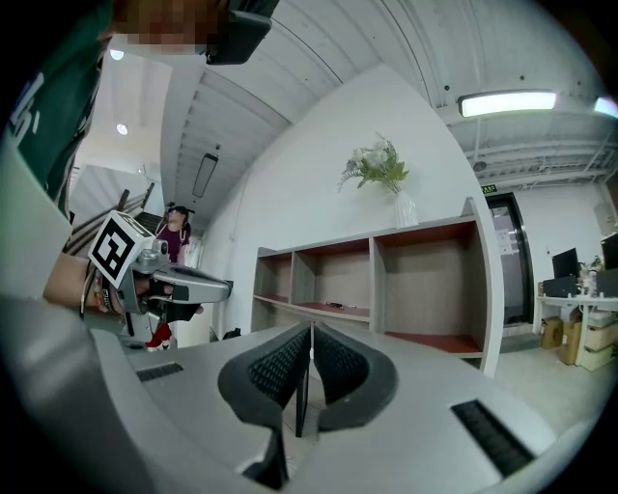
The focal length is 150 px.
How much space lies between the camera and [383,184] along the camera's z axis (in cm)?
55.1

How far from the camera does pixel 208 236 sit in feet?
11.646

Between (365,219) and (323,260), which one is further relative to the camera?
(323,260)

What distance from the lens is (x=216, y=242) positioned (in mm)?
2470

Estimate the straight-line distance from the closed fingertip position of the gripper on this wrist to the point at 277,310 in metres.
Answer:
0.816

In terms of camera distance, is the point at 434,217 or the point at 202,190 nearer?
the point at 434,217

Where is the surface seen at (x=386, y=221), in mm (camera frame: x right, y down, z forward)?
(288, -99, 511)

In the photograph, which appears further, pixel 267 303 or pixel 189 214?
pixel 189 214

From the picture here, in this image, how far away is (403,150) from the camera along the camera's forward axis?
0.509m

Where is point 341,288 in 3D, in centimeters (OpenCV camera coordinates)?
(12.5, 16.9, 57.4)

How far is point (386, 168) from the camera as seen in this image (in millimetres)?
401

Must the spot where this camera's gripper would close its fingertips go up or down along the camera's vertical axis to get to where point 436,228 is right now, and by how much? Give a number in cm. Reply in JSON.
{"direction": "up", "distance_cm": 10.1}

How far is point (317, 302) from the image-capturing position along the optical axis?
2.098 feet

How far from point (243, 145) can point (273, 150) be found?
72.4cm

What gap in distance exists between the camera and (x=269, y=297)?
748mm

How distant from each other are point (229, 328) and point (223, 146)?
101.41 inches

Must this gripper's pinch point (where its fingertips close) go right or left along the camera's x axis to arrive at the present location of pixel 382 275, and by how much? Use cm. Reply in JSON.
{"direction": "right", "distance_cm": 22.5}

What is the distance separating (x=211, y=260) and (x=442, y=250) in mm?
3110

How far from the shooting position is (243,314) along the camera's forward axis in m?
1.125

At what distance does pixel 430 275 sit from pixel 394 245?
0.148m

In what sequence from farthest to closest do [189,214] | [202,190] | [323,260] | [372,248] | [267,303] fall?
[189,214], [202,190], [267,303], [323,260], [372,248]

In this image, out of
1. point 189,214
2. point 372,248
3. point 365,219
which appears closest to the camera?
point 372,248

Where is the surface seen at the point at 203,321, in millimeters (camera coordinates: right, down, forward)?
(-995, 690, 1089)

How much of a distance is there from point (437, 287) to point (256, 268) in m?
0.847

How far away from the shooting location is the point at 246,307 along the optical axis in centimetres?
111.1

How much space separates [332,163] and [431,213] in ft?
2.027

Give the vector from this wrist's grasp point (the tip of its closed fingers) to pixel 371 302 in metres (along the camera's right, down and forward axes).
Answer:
(0.162, 0.088, 0.238)
